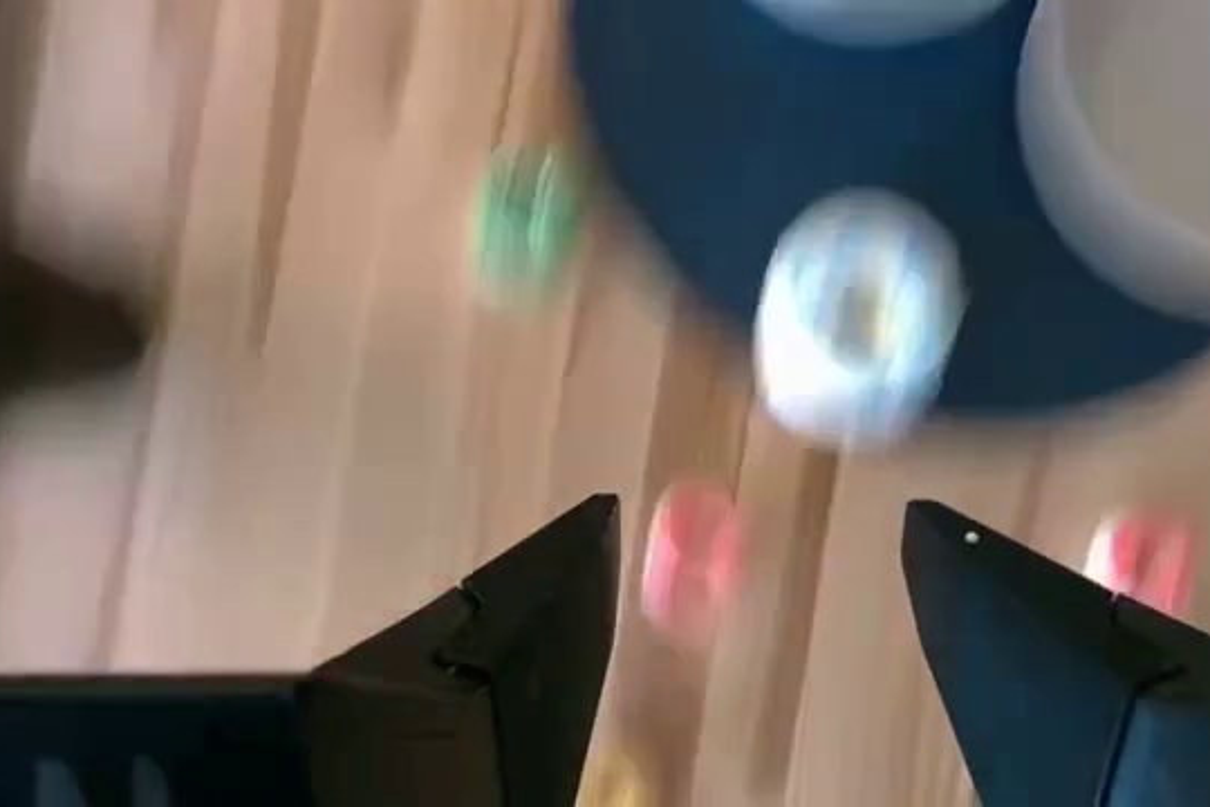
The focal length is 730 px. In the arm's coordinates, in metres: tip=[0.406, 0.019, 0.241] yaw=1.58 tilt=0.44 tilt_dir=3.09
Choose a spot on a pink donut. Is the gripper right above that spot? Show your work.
Pink donut: pixel (689, 557)
Where the gripper would land: (723, 495)
Gap right in the image ≈ -0.016 m
Gap up in the image ≈ -0.028 m
Image right, in the arm's axes = (cos(yaw), sin(yaw)) = (cos(1.58), sin(1.58)) = (-0.009, 1.000)
Image up, in the arm's axes = (-sin(yaw), cos(yaw)) = (-1.000, -0.009)
Move = gap right × image right + gap up × image up = -0.016 × (-0.009, 1.000) + (-0.028) × (-1.000, -0.009) = (0.028, -0.016) m
Goal = tip + move = (0.406, 0.019) + (0.028, -0.016) = (0.434, 0.003) m
Length of the move = √(0.028² + (-0.016)²) = 0.032 m
Lined up (within 0.02 m)? 0.032 ≥ 0.02, so no
